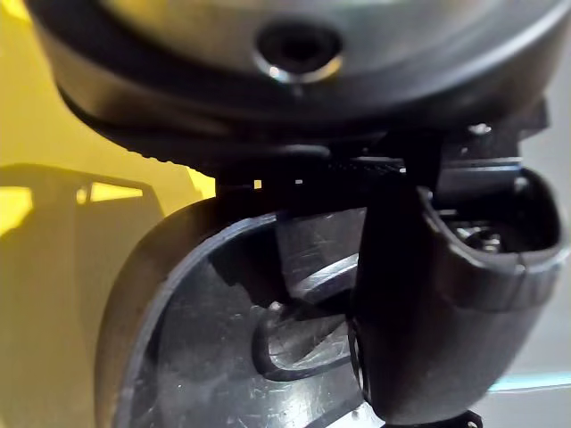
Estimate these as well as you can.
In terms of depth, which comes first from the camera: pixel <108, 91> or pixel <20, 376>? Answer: Pixel <108, 91>
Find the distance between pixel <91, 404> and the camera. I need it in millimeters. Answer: Around 98 mm
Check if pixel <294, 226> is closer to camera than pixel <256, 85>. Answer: No
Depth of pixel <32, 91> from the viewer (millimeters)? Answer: Around 92 mm
